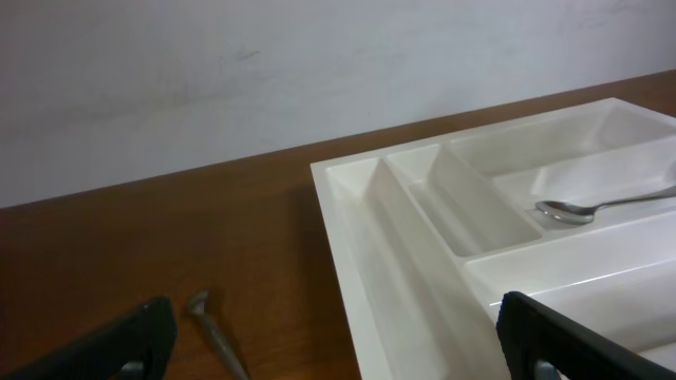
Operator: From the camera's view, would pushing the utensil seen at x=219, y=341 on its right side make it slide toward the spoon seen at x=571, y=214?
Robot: No
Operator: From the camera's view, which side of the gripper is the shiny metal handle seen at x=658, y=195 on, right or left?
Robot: Right
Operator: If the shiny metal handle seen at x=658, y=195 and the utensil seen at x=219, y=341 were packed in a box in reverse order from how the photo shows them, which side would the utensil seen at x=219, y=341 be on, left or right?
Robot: Right
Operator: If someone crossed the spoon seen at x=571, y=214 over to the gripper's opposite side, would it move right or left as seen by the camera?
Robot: Left
